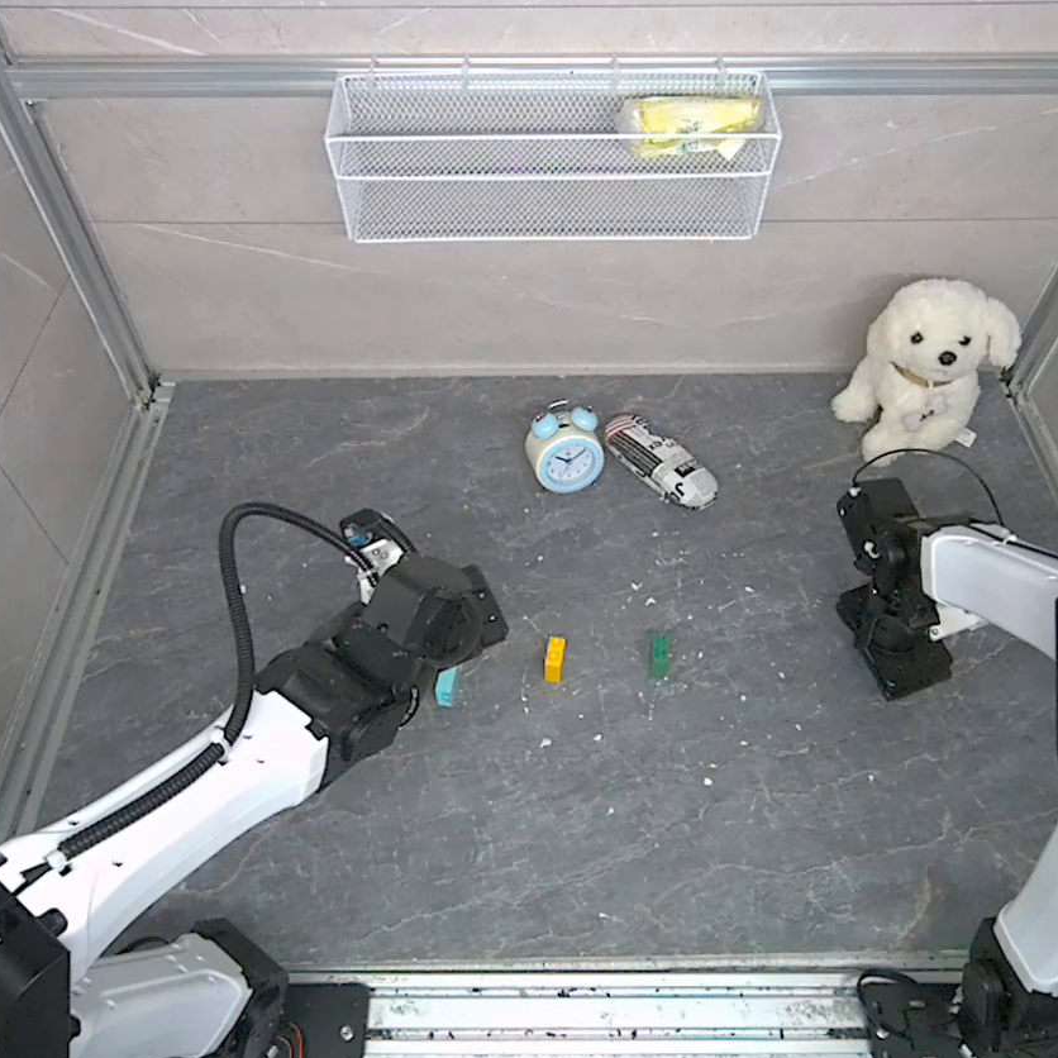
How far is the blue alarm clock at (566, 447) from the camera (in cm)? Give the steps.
Actual size ~ 11.3 cm
Endpoints: (566, 400), (566, 494)
Apparent size = 494 - 400 = 94 px
Focal length ~ 920 px
Depth = focal length * actual size / apparent size = 920 * 11.3 / 94 = 110.6 cm
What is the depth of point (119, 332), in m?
1.181
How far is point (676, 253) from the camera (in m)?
1.122
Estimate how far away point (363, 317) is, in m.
1.194
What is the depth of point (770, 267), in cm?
113.9
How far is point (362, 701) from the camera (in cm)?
58.8
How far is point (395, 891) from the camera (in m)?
0.826
